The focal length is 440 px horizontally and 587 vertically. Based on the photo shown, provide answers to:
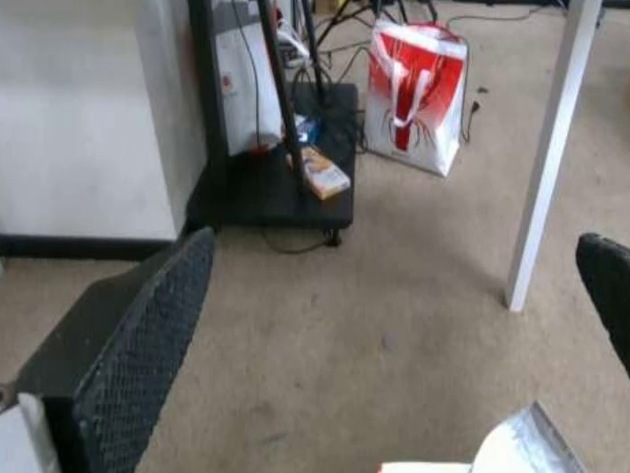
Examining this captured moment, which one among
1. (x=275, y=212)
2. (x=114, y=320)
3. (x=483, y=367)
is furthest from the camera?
(x=275, y=212)

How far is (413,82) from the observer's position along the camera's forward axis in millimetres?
1260

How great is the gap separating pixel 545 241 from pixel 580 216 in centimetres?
17.1

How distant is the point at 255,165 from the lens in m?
1.249

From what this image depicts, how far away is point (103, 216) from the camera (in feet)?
3.523

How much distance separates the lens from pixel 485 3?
8.744ft

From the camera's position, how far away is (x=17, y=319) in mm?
1013

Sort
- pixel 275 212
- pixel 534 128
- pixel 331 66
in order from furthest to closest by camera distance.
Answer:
pixel 331 66
pixel 534 128
pixel 275 212

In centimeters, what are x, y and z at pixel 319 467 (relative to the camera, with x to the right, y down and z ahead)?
(1.0, 29.5, 75.5)

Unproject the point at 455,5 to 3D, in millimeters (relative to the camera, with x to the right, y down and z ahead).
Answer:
(873, -1074, 2622)

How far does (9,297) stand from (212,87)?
577 mm

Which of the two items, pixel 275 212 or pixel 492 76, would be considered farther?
pixel 492 76

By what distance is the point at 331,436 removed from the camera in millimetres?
792

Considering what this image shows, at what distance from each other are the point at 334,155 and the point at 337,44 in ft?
3.334

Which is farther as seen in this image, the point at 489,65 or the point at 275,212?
the point at 489,65

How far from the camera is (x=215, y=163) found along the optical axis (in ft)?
3.647

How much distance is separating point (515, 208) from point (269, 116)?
726mm

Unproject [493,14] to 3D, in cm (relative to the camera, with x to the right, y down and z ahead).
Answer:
(107.0, -100.0, 252.0)

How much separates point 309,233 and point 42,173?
61.7 cm

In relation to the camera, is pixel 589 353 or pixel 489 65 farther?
pixel 489 65

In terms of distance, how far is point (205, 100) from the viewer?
1.043 m

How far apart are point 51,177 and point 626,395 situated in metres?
1.257

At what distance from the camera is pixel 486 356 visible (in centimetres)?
89.4
